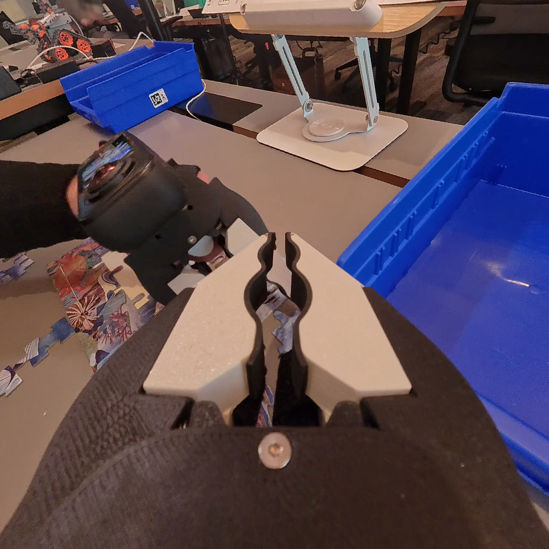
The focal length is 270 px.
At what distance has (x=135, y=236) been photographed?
0.382 feet

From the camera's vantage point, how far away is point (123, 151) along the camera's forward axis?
11.5cm

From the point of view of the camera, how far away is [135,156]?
0.113 m

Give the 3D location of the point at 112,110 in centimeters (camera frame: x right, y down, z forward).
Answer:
(-36.5, -37.1, 60.4)

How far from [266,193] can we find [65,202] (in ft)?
0.773

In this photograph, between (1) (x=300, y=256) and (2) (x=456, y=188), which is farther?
(2) (x=456, y=188)

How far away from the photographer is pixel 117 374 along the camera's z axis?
0.068 m

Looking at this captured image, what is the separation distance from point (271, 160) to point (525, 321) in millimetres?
382

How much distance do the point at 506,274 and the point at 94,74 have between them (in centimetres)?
97.4

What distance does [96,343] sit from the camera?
0.293m

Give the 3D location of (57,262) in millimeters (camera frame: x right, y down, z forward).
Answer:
(-305, -18, 389)

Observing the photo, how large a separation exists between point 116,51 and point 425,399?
3.884ft

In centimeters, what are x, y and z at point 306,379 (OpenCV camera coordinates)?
(0.8, 2.7, 7.4)

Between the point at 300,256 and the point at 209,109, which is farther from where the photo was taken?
the point at 209,109

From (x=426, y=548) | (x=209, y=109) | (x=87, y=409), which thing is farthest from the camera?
(x=209, y=109)

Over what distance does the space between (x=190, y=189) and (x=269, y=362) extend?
15.7 centimetres

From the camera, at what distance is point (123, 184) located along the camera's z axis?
4.25 inches

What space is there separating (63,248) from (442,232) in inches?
19.83

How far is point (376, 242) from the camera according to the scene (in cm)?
18.9

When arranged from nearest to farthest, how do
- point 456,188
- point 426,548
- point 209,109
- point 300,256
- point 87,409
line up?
point 426,548
point 87,409
point 300,256
point 456,188
point 209,109

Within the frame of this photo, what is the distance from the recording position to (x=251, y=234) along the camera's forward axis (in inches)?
8.43

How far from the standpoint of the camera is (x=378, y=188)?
352 millimetres
